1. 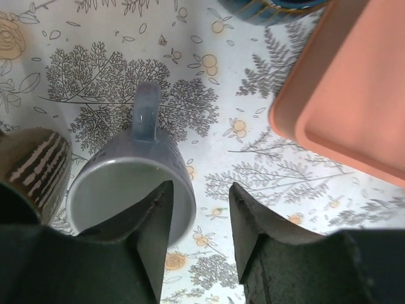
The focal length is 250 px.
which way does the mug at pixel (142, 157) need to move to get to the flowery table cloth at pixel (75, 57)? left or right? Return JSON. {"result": "left"}
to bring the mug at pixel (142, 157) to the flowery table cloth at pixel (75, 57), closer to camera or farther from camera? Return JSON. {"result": "farther"}
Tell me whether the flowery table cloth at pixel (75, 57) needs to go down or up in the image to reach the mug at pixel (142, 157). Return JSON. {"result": "down"}
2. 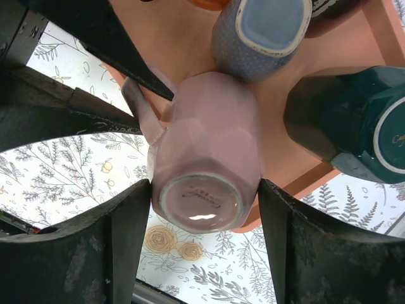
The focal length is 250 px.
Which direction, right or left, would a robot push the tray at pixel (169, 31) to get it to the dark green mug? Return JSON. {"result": "right"}
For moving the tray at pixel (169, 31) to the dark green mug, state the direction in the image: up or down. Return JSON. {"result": "down"}
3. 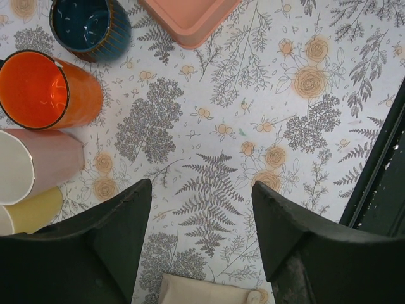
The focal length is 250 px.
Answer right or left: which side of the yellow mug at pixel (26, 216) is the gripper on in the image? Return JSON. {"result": "right"}
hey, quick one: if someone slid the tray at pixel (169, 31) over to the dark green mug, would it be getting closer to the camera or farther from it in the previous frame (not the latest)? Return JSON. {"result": "closer"}
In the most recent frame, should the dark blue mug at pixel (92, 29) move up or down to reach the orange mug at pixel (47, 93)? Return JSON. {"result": "down"}
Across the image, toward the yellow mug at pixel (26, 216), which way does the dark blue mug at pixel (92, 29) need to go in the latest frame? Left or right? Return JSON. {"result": "left"}
